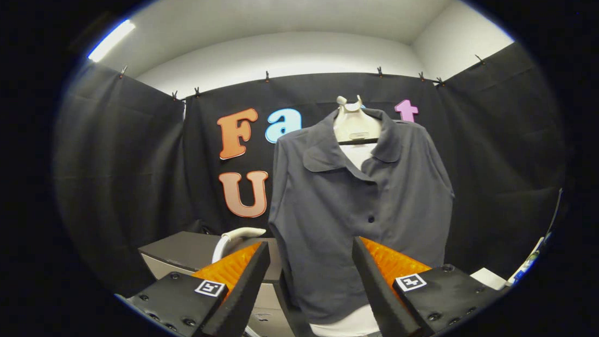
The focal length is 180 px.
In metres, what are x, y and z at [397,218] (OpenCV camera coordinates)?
(0.211, 0.124, 0.327)

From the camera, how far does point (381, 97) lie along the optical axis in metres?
0.961

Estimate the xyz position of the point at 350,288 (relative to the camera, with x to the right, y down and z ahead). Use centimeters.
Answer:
(11.4, 32.1, 30.7)

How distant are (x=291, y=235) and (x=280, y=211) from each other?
6.0 cm

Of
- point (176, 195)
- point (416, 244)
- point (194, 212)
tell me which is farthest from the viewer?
point (194, 212)

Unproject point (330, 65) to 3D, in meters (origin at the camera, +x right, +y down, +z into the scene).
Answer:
(0.288, -1.157, 1.443)

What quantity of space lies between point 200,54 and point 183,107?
1.302 meters

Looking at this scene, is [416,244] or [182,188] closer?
[416,244]

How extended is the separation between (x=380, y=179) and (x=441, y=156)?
0.893m

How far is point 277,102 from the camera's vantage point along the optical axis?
1063 mm

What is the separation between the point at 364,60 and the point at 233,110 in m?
1.465

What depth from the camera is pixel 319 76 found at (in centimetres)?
103.5

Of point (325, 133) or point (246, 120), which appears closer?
point (325, 133)

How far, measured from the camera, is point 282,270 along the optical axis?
38.2cm

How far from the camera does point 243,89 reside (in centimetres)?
109.2

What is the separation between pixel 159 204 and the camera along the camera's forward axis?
78.6 cm

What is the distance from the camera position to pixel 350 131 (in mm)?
392

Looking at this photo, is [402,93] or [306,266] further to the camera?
[402,93]

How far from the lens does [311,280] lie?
12.41 inches

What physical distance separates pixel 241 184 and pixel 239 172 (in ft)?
0.288

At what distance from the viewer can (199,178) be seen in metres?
1.068

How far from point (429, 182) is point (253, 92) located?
3.802 ft

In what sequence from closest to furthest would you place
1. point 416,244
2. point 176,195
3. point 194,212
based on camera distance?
point 416,244, point 176,195, point 194,212
